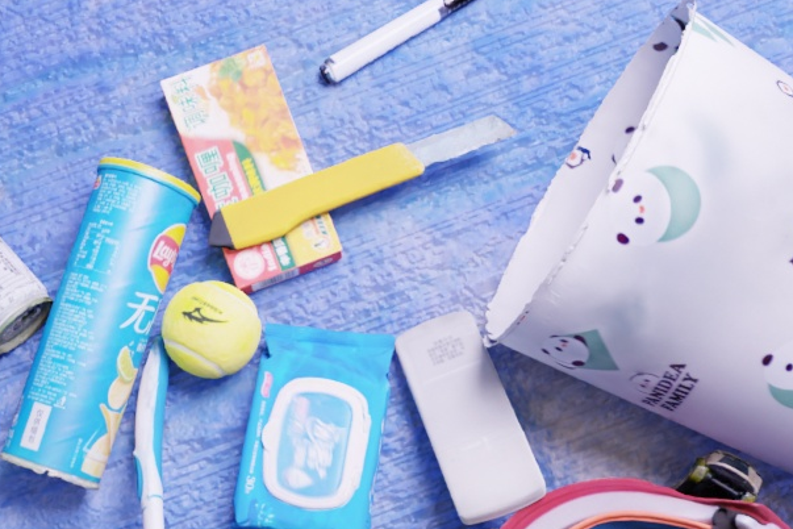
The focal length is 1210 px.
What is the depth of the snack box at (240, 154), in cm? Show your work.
Edge pixels: (212, 61), (292, 277)
Real size ≈ 15.8 cm
Apparent size = √((292 − 212)² + (277 − 61)²) = 230 px
Depth = focal length × real size / apparent size = 1210 × 15.8 / 230 = 83.1 cm
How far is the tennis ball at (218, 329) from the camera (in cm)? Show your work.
Edge pixels: (160, 329), (262, 329)
Real size ≈ 6.8 cm
Apparent size = 262 − 160 = 102 px
Depth = focal length × real size / apparent size = 1210 × 6.8 / 102 = 80.7 cm
